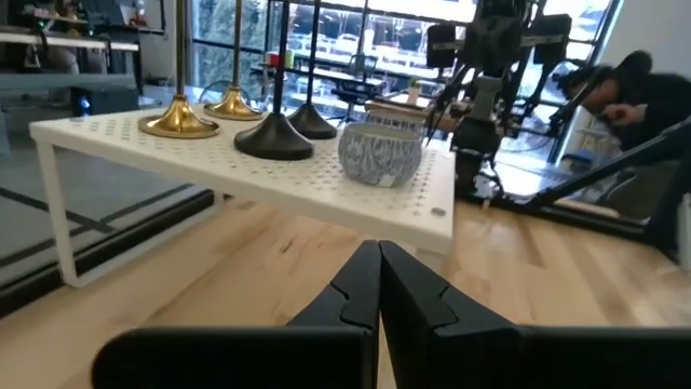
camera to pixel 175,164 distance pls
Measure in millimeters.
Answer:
243mm
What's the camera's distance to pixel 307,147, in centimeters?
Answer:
30.0cm
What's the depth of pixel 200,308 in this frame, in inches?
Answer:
13.0in
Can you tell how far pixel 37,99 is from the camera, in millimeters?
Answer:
3495mm
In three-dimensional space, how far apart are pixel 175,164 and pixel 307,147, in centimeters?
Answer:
10.5cm
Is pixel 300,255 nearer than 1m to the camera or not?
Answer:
yep
